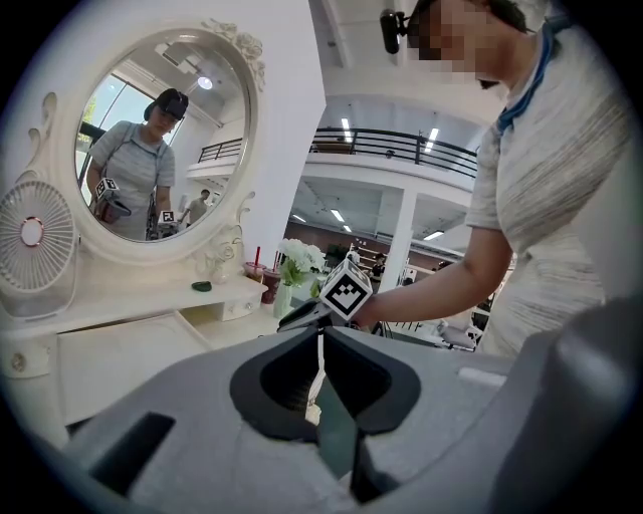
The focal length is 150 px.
(1) What's the distance to the spot at pixel (408, 238) from the camera position?
Solution: 220 centimetres.
(2) Given the spot at pixel (417, 145) and the spot at pixel (193, 318), return the one farther from the camera.
Solution: The spot at pixel (417, 145).
(3) Is the spot at pixel (444, 333) less than 100 centimetres out from the lens? Return a boolean.
Solution: False
(4) Looking at this photo, would you say the spot at pixel (317, 136) is nearer to the camera than the spot at pixel (386, 157)? Return a boolean.
Solution: False
(5) Depth of the spot at pixel (318, 159) from the viewer?
Solution: 269 centimetres.
(6) Using depth, how far is the spot at pixel (193, 318) from the spot at pixel (386, 157)?
Solution: 348 centimetres.
(7) Any idea how far the spot at pixel (318, 159) is from the spot at pixel (444, 333)?
Solution: 353 centimetres.
